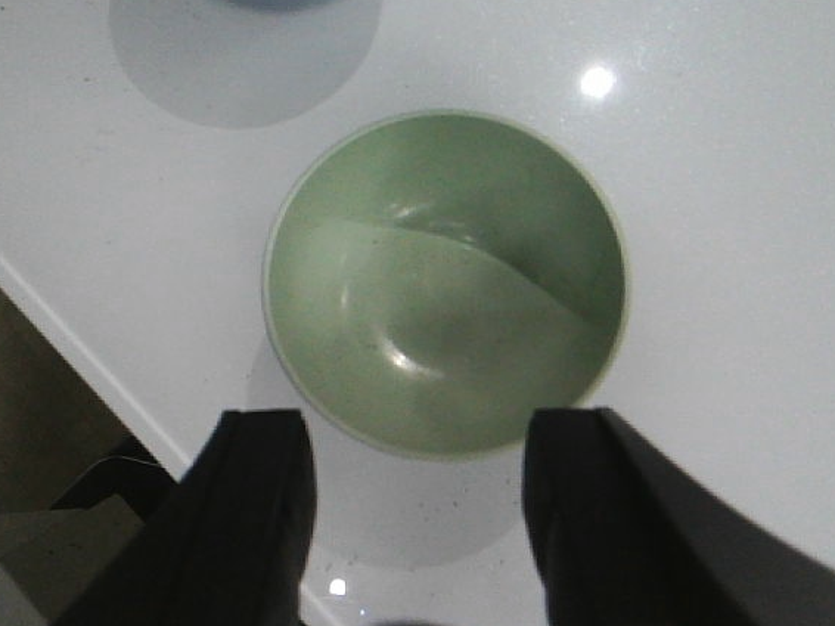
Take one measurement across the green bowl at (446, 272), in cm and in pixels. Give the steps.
Actual size ≈ 12.7 cm
Edge pixels: (294, 380), (591, 187)
Size in the image = √((591 − 294)² + (380 − 187)²) = 354 px
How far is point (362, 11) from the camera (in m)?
0.364
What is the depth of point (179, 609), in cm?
7.2
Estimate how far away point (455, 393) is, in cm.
29.3
